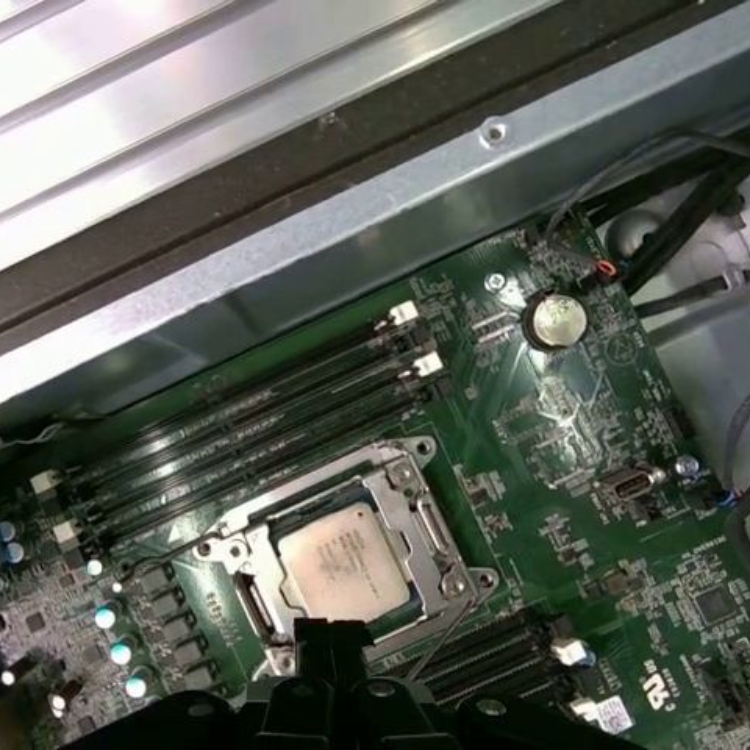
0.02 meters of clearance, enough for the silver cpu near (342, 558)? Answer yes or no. No.
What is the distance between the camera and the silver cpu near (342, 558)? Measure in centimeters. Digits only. 23.2
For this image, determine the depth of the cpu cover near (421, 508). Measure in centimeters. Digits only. 23.2
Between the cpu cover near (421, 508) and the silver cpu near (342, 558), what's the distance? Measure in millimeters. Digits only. 35
